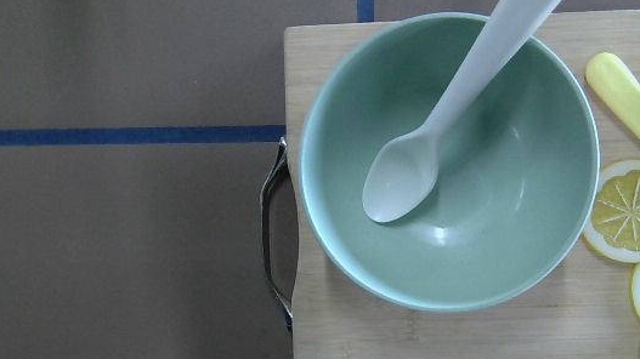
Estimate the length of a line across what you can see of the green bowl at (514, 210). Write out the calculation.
True size: about 13.5 cm
Edges: (449, 13), (449, 311)
Size in pixels = 311 - 13 = 298 px
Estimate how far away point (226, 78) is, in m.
0.347
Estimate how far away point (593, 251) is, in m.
0.324
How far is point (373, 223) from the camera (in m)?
0.304
